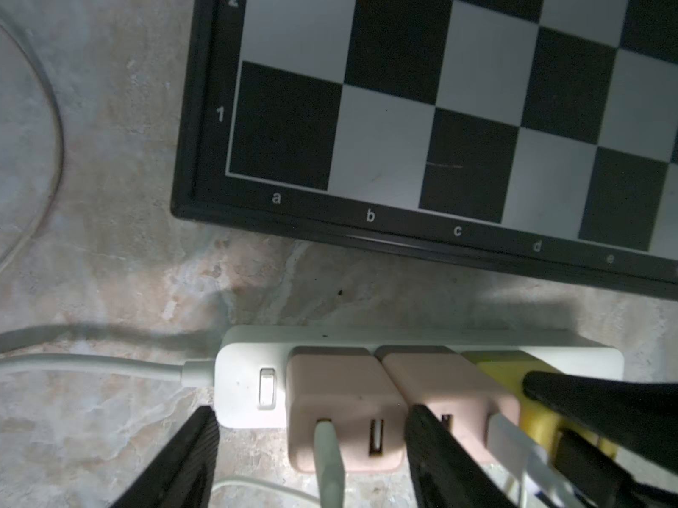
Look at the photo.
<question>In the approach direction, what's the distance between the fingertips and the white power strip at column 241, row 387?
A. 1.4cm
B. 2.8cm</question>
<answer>B</answer>
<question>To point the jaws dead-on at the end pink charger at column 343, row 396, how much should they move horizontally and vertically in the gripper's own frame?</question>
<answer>Right by 1.1cm, then up by 0.8cm.</answer>
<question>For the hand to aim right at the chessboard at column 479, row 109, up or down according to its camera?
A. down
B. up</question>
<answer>B</answer>
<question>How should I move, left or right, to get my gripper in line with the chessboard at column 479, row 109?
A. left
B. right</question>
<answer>B</answer>
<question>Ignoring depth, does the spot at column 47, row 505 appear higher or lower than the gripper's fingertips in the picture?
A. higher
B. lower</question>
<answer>B</answer>
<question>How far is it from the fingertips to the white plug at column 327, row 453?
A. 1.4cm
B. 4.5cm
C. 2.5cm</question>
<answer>A</answer>
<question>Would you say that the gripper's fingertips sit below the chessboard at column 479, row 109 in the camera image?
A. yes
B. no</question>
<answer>A</answer>
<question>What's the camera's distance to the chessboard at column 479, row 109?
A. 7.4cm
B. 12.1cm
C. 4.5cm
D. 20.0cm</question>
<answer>B</answer>
